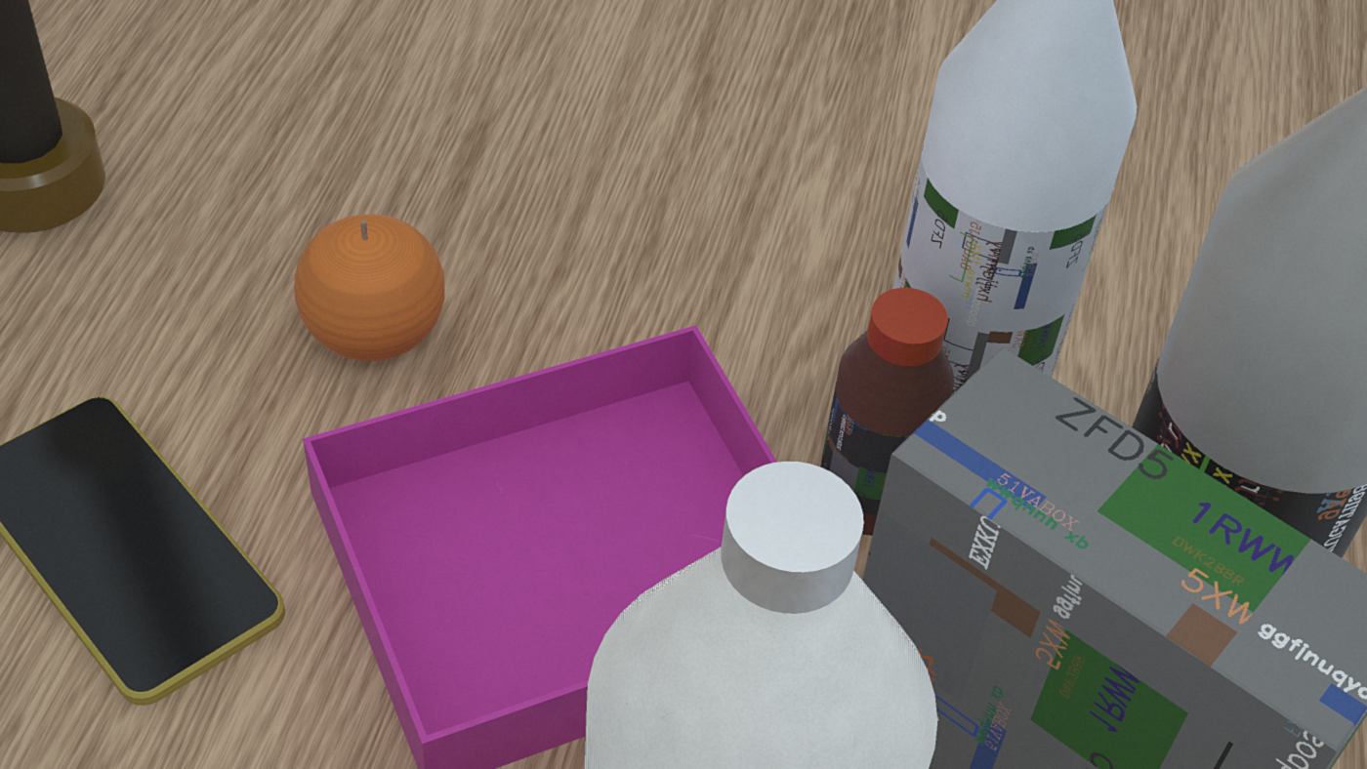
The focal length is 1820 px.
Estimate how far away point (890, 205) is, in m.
0.92
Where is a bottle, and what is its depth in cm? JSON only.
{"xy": [886, 391], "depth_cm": 71.9}
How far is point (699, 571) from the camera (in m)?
0.43
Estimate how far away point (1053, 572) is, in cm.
52.6
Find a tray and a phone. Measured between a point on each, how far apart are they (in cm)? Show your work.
Tray: pixel (526, 533), depth ~ 76.9 cm
Phone: pixel (129, 551), depth ~ 74.5 cm
Offset in the image plane ~ 16.0 cm
Depth offset = 76.9 - 74.5 = 2.4 cm
Straight-line distance = sqrt(offset in the image plane**2 + depth offset**2) = sqrt(16.0**2 + 2.4**2) = 16.2 cm
